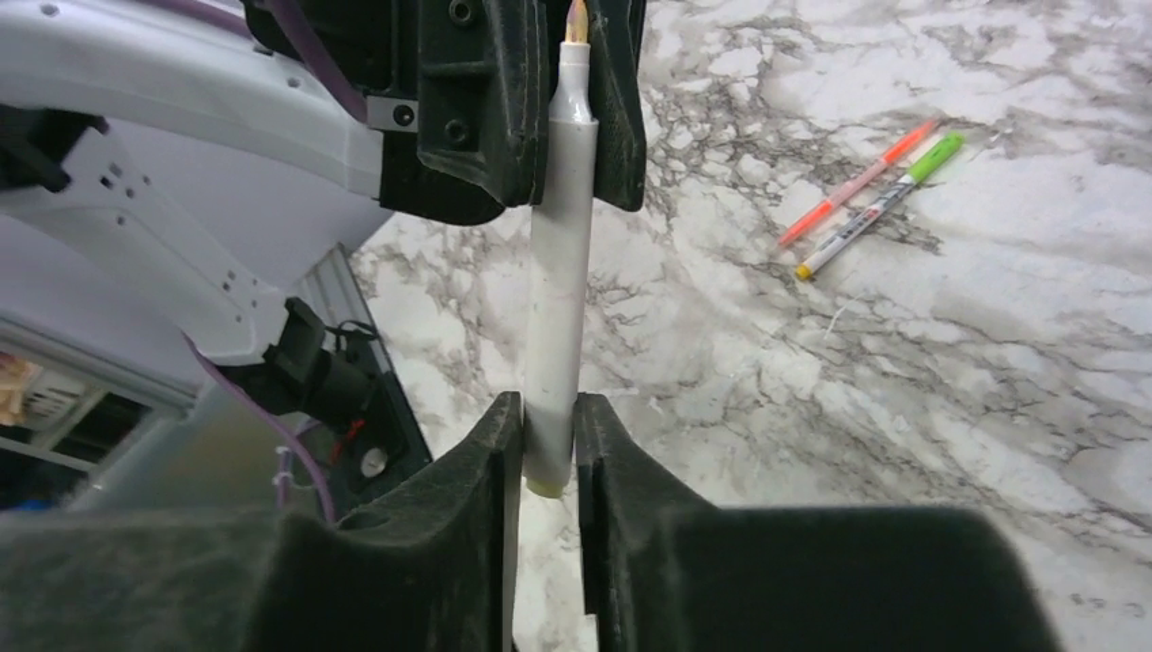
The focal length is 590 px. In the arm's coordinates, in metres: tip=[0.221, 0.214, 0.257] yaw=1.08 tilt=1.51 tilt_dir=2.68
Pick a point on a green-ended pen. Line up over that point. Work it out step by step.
Green-ended pen: at (929, 162)
Where the gripper would land: (783, 587)
Error right in the image ≈ 0.156 m
Error up in the image ≈ 0.250 m
Image right, in the arm's axes = (cos(yaw), sin(yaw)) = (cos(1.08), sin(1.08)) = (0.471, 0.882)
Image up, in the arm's axes = (-sin(yaw), cos(yaw)) = (-0.882, 0.471)
Move = error right × image right + error up × image up = 0.156 × (0.471, 0.882) + 0.250 × (-0.882, 0.471) = (-0.147, 0.255) m
Target = tip + move = (0.221, 0.214) + (-0.147, 0.255) = (0.074, 0.469) m
Distance to move = √((-0.147)² + 0.255²) = 0.294 m
Lined up before the move (within 0.02 m)? 0.294 ≥ 0.02, so no
